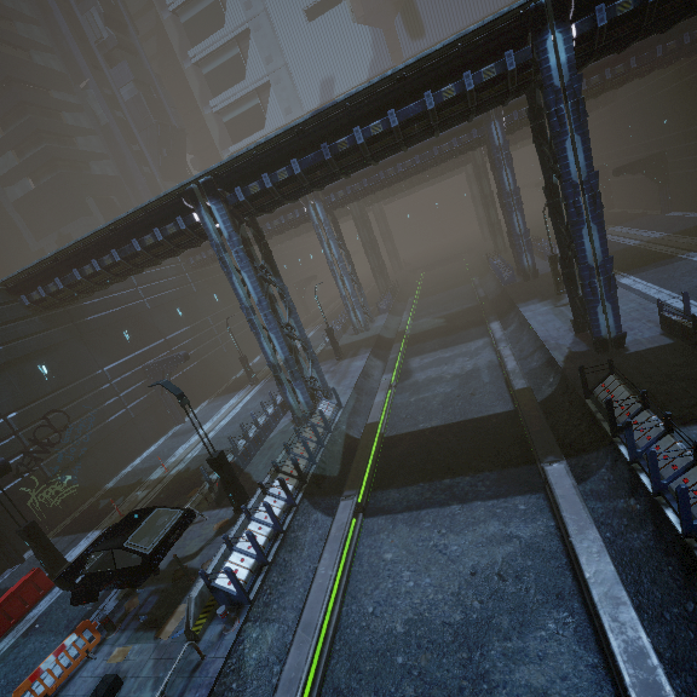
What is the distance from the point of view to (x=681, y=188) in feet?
101

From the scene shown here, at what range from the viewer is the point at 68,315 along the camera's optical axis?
76.6ft

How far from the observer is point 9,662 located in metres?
11.4

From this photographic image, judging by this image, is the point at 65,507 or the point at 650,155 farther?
the point at 650,155

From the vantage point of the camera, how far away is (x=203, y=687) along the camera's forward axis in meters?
8.32

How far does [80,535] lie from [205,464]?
599cm

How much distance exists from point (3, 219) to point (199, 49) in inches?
1263

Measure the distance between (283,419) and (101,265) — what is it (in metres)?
11.8

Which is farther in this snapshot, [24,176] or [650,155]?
[24,176]

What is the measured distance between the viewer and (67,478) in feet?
67.8

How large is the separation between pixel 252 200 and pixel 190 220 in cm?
300

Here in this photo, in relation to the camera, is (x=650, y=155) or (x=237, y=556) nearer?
(x=237, y=556)

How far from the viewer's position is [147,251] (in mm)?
18365

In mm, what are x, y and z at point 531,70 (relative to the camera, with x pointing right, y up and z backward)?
(6039, 9105, -13044)

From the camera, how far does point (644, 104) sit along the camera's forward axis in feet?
106

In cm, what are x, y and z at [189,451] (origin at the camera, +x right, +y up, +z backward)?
(-922, -605, -2232)

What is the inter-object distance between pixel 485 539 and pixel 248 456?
11367 mm

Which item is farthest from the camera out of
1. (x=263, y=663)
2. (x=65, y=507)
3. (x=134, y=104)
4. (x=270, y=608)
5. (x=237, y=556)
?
(x=134, y=104)

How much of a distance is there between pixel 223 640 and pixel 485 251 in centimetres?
4915

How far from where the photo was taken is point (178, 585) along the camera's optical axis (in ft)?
38.8

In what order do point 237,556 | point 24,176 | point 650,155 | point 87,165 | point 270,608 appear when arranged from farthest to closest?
point 87,165
point 24,176
point 650,155
point 237,556
point 270,608

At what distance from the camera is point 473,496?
12.2 meters

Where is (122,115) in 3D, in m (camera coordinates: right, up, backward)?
(-29.04, 29.87, -51.20)
